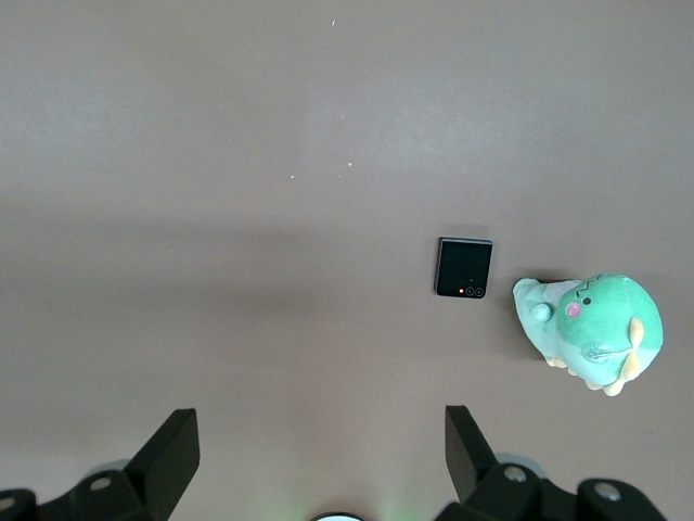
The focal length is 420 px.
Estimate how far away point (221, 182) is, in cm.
58.2
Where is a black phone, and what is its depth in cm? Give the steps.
Pixel: (463, 257)
Opposite edges: (460, 296), (466, 239)
Apparent size = sqrt((466 - 460)^2 + (296 - 239)^2) = 57 px
True size ≈ 8.3 cm
Distance = focal length * true size / apparent size = 420 * 8.3 / 57 = 61.2 cm
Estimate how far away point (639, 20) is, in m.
0.529
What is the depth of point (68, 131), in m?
0.571
